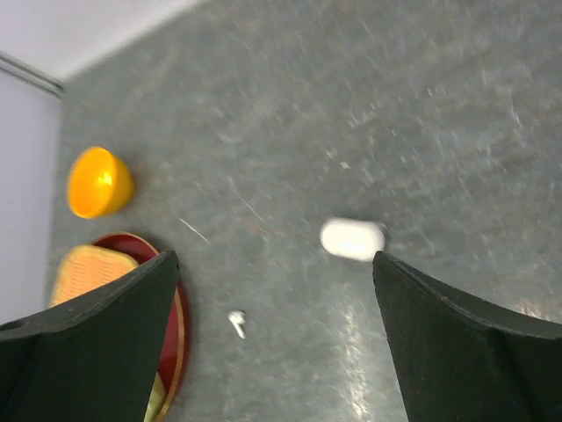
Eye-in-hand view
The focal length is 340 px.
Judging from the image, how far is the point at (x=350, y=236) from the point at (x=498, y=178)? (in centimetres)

14.8

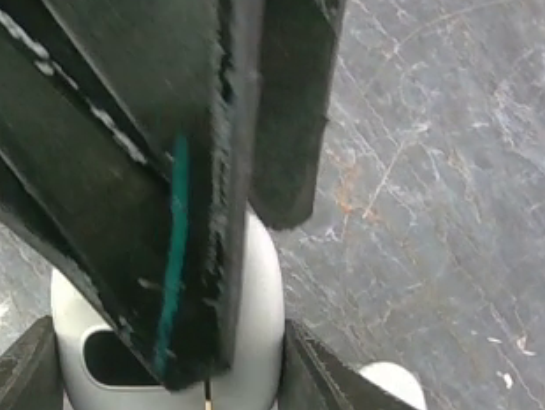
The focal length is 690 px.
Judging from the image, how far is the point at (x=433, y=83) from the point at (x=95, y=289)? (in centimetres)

39.7

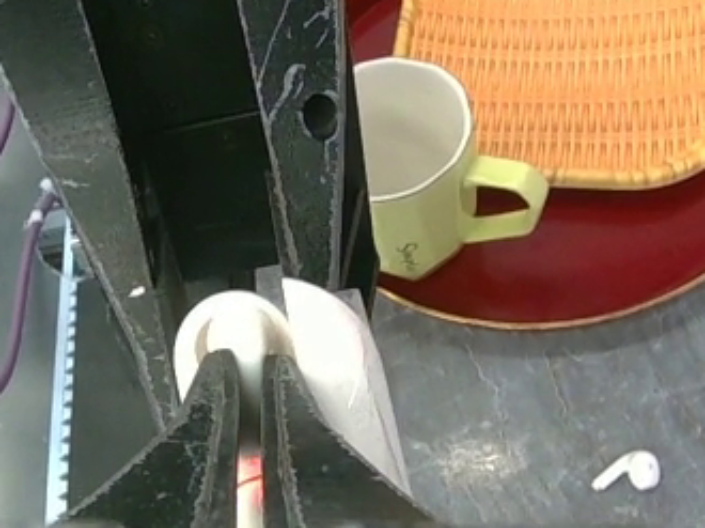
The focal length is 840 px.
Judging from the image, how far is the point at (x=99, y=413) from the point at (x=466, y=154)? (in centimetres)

26.1

